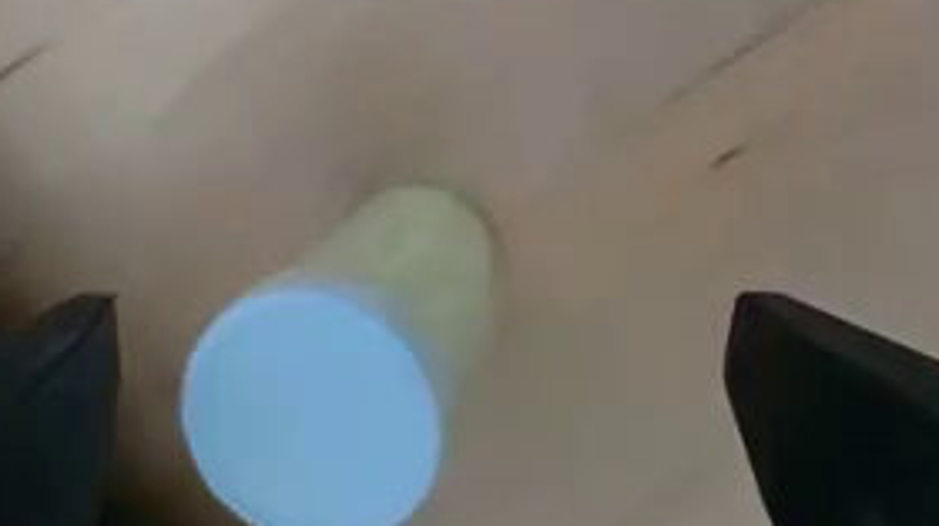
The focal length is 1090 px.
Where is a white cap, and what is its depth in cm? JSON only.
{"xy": [310, 407], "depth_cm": 10.5}
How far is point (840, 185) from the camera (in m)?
0.146
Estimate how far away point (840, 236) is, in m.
0.147
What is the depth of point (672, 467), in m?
0.160
